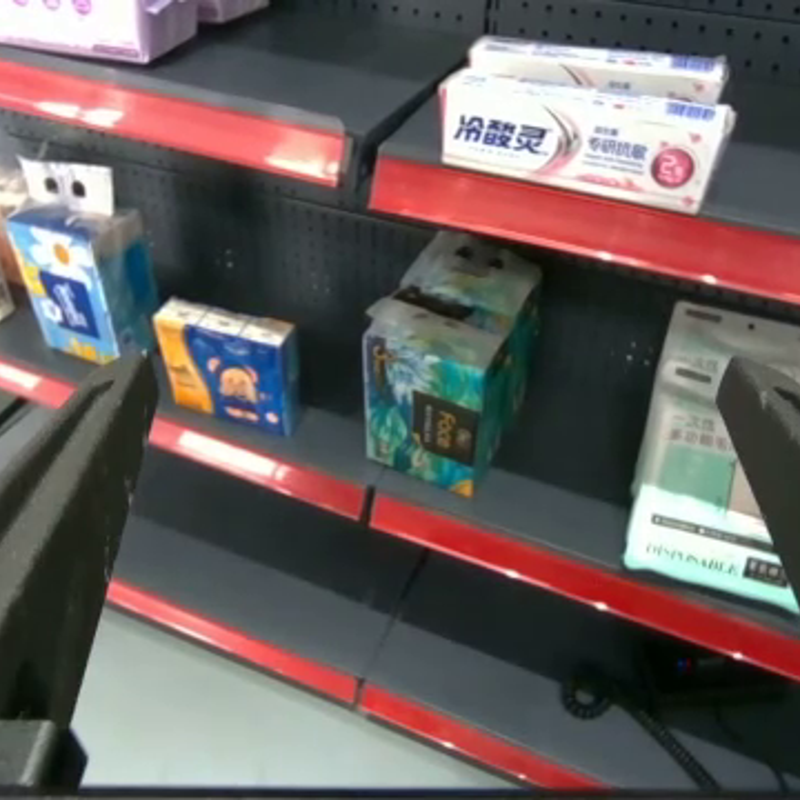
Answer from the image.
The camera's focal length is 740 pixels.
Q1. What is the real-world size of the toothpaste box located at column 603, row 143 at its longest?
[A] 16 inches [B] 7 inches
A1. B

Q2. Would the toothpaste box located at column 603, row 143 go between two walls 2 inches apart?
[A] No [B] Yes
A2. A

